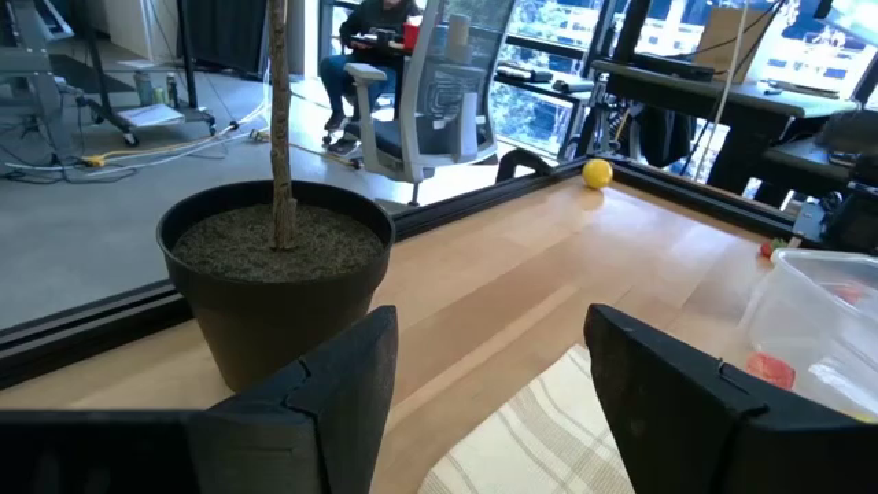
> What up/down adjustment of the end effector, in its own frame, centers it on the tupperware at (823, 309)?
9 centimeters down
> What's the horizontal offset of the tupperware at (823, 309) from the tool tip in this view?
26 centimeters right
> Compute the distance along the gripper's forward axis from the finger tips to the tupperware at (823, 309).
18 centimeters
